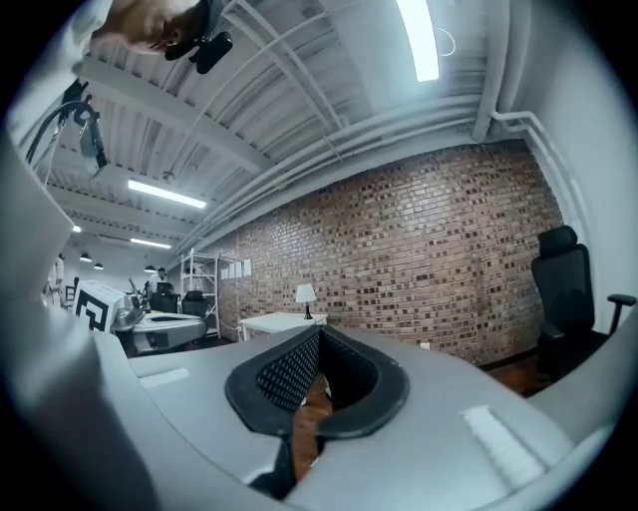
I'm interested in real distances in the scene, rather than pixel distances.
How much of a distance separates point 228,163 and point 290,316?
2.429 meters

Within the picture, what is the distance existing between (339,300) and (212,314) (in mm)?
3096

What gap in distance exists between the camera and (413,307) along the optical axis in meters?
1.246

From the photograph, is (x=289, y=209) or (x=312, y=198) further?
(x=289, y=209)

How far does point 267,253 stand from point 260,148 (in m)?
1.577

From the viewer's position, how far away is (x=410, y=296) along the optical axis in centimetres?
127.8

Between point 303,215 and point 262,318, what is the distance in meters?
1.445

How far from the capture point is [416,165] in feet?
4.602

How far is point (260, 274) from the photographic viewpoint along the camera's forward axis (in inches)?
90.13

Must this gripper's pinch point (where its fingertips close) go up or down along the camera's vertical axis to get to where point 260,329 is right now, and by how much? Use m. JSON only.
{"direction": "down", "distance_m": 0.709}

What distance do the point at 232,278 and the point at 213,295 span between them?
0.848 metres

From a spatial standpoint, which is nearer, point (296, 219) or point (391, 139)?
point (391, 139)

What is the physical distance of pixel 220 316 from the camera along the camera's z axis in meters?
2.770

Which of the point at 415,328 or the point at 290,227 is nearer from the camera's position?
the point at 415,328

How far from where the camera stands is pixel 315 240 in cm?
188.9

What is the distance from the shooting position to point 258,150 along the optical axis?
6.087 ft

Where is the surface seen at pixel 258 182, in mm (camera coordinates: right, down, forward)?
(-868, -975, 1908)

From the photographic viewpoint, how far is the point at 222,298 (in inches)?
110.06

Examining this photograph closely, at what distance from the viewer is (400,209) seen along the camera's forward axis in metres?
1.442

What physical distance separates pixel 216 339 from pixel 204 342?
0.910 feet

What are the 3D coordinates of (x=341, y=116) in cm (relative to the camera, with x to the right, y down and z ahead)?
(23.2, -152.1, 134.1)

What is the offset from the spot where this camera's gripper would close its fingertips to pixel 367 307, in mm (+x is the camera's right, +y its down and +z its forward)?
(487, 525, 1351)

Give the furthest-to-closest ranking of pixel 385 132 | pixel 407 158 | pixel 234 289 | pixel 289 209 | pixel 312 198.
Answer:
pixel 234 289
pixel 289 209
pixel 312 198
pixel 407 158
pixel 385 132

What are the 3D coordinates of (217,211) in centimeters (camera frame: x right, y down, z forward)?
(-191.3, -75.7, 242.8)

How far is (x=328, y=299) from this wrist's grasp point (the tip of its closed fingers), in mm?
1652

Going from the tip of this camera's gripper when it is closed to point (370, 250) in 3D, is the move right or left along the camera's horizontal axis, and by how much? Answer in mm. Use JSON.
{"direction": "right", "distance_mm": 531}

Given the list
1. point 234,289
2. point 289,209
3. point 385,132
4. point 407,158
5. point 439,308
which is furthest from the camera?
point 234,289
